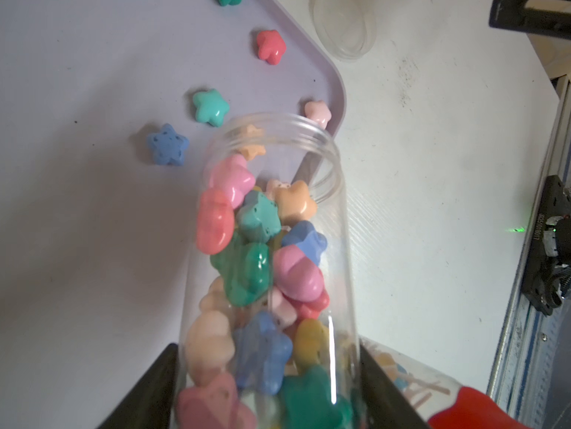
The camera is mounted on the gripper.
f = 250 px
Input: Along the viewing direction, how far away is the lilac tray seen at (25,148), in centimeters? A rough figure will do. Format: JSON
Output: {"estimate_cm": 12}
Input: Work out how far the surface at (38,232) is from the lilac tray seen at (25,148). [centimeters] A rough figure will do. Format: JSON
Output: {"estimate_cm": 4}
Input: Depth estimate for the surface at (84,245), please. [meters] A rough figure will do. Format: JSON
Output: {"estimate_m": 0.13}
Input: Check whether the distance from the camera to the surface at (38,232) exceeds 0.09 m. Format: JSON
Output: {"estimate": true}
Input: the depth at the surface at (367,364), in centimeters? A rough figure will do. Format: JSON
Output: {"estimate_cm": 8}
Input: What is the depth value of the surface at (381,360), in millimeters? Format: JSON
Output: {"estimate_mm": 146}
